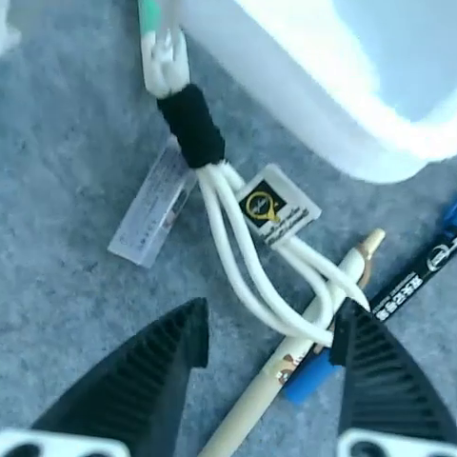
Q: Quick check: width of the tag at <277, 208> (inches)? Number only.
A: 1.1
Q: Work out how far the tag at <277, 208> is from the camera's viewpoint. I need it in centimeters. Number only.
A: 17.1
